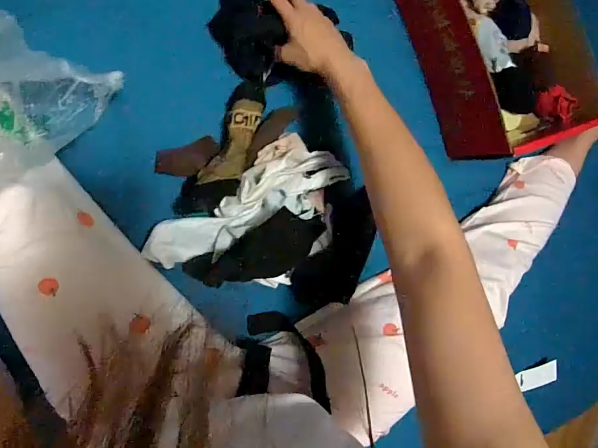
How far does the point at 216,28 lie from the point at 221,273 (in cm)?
31.9

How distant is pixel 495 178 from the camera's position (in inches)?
24.20

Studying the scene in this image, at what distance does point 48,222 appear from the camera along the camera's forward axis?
0.37m

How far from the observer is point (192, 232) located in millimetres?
491

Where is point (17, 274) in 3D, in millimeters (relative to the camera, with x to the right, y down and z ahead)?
(-287, 53, 341)

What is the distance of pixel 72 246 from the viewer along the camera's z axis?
0.39 metres

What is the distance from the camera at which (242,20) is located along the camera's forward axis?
0.48m

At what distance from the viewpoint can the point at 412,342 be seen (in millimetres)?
299

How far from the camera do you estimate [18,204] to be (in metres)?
0.34

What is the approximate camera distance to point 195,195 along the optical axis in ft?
1.60

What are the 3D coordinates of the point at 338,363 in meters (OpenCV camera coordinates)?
(0.056, 0.174, 0.492)

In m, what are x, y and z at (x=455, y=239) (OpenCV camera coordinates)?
(0.135, 0.012, 0.326)

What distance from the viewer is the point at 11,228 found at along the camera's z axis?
33.7cm
